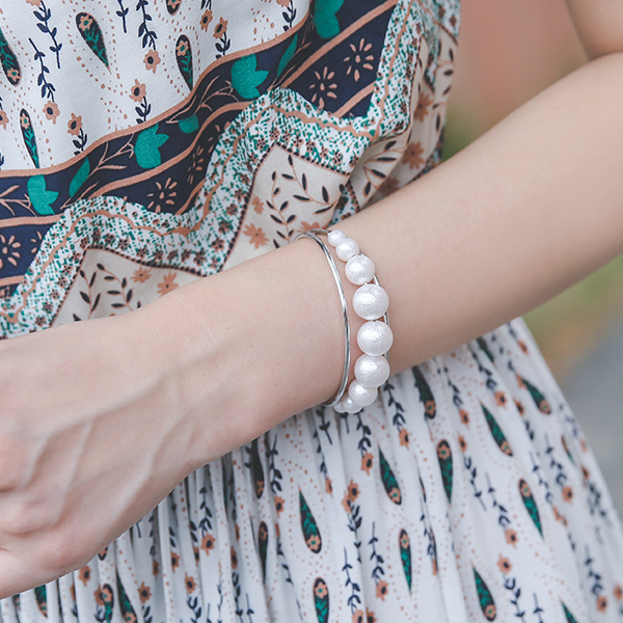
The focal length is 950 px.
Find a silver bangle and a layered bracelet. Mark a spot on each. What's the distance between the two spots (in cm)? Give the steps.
Silver bangle: pixel (344, 313), depth ≈ 30.6 cm
Layered bracelet: pixel (368, 330), depth ≈ 30.3 cm
Difference across the image ≈ 0.9 cm
Depth difference = 30.6 − 30.3 = 0.3 cm
Total distance = √(difference across the image² + depth difference²) = √(0.9² + 0.3²) = 0.9 cm
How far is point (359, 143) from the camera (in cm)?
32.2
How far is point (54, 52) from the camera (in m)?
0.291
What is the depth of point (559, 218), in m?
0.328
